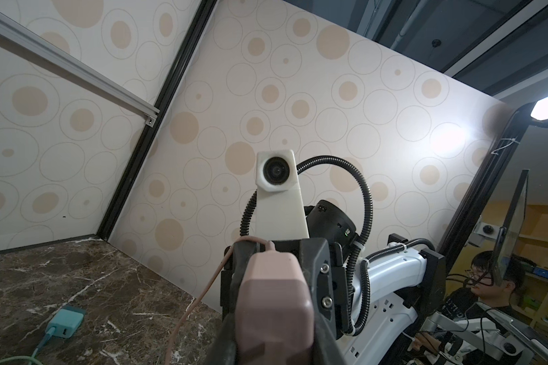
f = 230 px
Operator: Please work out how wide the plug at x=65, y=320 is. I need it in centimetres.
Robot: roughly 4.4 cm
